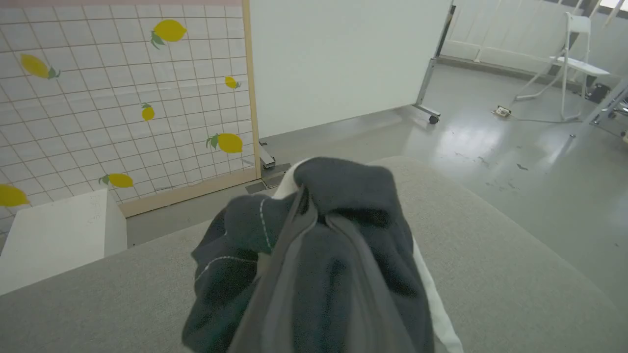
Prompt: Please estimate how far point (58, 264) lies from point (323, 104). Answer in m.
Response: 1.039 m.

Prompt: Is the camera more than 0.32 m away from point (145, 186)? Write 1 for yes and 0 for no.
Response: 1

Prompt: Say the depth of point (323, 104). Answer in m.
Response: 1.157 m.

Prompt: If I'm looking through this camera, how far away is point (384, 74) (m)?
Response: 1.255 m.

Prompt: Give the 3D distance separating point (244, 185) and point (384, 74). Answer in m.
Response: 0.909 m.

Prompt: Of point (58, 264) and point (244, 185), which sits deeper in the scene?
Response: Point (244, 185).

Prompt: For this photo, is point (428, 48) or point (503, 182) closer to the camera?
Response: Point (503, 182).

